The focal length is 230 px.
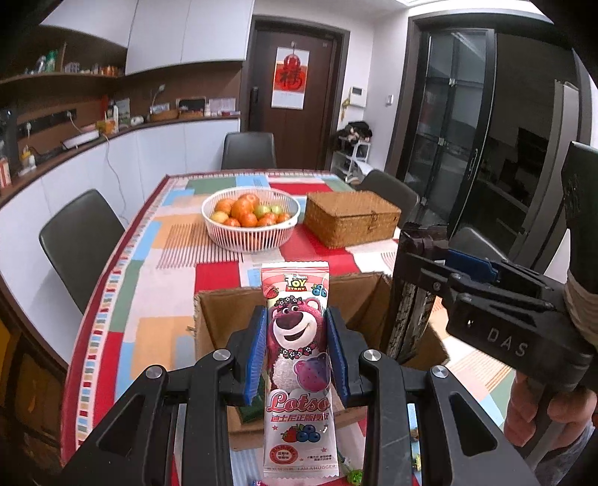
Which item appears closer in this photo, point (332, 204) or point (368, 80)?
point (332, 204)

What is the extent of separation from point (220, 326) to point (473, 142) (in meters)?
1.627

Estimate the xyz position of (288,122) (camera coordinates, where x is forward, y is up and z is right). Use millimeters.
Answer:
(2087, 1355, -80)

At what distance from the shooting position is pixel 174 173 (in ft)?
5.419

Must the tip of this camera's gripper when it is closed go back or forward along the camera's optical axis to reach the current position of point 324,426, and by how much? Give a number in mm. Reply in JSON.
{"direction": "back", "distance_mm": 41}

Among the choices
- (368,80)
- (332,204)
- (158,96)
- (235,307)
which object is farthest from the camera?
(368,80)

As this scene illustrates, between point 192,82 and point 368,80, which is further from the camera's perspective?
point 368,80

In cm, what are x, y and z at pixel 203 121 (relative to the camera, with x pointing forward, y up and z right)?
(148.7, 104.5, -73.3)

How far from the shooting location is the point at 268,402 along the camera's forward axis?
9.6 cm

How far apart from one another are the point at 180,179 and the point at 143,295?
73.4 centimetres

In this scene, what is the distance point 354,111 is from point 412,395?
2511 mm

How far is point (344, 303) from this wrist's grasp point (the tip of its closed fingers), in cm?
17.8

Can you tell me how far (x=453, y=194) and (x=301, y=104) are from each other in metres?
1.689

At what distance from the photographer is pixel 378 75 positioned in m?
1.621

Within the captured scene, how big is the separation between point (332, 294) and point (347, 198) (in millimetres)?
434

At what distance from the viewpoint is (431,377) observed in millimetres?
62

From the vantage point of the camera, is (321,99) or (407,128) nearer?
(407,128)

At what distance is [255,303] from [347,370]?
18.2 cm

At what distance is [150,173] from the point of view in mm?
1575

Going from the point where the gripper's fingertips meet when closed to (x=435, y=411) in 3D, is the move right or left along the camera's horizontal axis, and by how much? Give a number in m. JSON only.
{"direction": "right", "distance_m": 0.043}

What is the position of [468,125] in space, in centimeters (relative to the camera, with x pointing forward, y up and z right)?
(99.8, 83.7, 111.9)

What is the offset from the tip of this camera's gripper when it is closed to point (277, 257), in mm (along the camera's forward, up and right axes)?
(398, 29, -43)

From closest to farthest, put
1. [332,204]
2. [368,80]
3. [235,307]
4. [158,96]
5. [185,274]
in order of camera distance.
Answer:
[235,307] < [185,274] < [332,204] < [158,96] < [368,80]

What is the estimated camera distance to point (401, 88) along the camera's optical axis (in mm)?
1390

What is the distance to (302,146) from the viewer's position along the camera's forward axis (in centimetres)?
229.4

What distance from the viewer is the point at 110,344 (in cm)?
27.6

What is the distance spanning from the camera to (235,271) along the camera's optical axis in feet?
1.547
